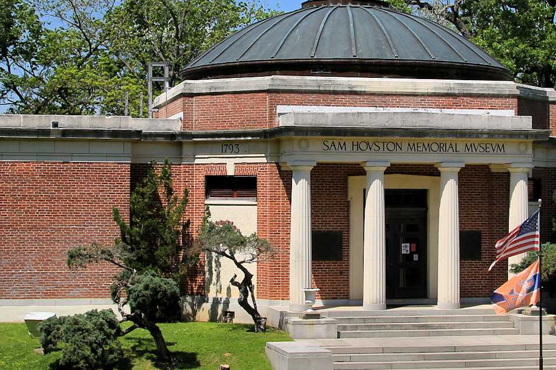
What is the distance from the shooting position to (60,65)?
184 ft

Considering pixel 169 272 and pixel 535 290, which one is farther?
pixel 169 272

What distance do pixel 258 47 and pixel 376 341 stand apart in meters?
10.9

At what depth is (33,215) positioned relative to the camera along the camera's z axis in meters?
30.3

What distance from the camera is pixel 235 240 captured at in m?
28.6

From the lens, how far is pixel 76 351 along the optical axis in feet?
78.3

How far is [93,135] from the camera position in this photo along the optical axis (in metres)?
30.7

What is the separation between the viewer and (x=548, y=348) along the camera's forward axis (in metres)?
27.6

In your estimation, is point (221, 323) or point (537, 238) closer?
point (537, 238)

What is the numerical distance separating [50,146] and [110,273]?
3.83 metres

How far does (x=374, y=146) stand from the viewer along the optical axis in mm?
29607

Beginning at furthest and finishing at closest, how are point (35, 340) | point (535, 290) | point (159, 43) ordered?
1. point (159, 43)
2. point (35, 340)
3. point (535, 290)

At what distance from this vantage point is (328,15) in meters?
35.7

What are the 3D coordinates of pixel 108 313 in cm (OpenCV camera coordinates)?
(-373, 283, 2485)

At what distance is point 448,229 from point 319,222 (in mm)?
3642

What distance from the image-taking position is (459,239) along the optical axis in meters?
30.7

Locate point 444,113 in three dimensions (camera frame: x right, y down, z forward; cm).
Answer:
(447, -193, 2997)

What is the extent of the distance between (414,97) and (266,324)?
7.70 meters

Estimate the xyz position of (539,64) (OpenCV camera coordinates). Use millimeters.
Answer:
(12340, -5683, 52388)

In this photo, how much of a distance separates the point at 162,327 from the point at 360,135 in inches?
285

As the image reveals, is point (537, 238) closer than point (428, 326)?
Yes

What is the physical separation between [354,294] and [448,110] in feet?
19.2

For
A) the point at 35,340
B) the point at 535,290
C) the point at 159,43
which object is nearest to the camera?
the point at 535,290
